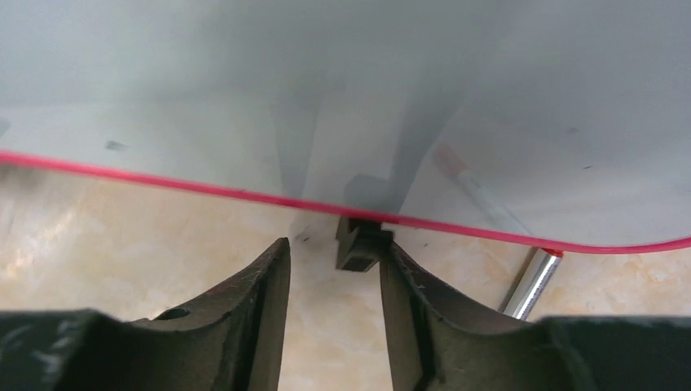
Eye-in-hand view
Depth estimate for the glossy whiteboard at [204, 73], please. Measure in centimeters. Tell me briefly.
Somewhere near 13.0 cm.
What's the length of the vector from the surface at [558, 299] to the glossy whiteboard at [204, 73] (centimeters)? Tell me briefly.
Just about 19.5 cm.
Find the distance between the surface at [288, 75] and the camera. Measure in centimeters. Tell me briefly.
Somewhere near 13.2 cm.
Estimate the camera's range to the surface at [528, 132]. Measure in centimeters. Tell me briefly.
About 14.7 cm.
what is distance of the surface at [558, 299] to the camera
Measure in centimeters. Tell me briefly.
17.8 cm.
